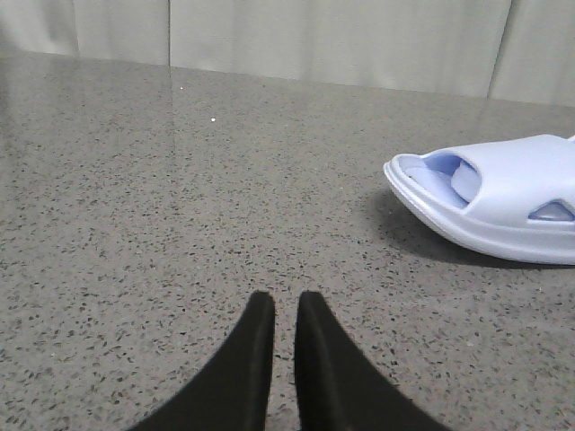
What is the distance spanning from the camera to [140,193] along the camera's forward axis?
29.6cm

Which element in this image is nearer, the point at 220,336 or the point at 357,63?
the point at 220,336

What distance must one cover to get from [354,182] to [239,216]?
104 mm

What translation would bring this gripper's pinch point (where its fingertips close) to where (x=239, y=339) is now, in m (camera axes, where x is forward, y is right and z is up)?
(-0.030, -0.009, 0.005)

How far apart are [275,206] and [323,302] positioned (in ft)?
0.63

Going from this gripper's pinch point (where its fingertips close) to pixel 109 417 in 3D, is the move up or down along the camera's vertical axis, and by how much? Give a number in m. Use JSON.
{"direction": "down", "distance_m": 0.045}

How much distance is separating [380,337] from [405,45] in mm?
479

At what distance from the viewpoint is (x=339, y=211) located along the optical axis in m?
0.30

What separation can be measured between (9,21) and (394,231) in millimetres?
573

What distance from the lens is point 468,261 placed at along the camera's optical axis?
0.26m

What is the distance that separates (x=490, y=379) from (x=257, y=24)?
0.50 meters

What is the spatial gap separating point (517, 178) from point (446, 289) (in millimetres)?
75

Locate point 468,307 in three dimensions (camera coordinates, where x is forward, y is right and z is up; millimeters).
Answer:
(228, 92, -56)

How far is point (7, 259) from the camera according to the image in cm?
22.6

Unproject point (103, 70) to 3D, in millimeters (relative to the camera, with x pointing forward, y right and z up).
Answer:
(546, -225, 155)

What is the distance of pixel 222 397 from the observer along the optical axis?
0.223ft

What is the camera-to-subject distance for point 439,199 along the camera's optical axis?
0.24 m

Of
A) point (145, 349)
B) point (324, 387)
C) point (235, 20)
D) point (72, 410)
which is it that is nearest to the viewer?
point (324, 387)

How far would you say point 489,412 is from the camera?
0.18 m

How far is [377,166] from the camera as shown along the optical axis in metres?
0.37

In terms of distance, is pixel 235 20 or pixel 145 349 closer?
pixel 145 349

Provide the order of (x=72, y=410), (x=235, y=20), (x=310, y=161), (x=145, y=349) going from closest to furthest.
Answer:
1. (x=72, y=410)
2. (x=145, y=349)
3. (x=310, y=161)
4. (x=235, y=20)

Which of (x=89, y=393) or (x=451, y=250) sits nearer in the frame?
(x=89, y=393)

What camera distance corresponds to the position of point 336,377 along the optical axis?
0.08 m

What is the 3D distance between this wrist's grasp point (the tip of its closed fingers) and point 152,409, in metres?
0.08

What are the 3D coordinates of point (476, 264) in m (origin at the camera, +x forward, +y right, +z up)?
(0.261, 0.110, -0.039)

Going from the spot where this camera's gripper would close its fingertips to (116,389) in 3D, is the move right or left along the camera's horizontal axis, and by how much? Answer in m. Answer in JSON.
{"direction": "left", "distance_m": 0.064}
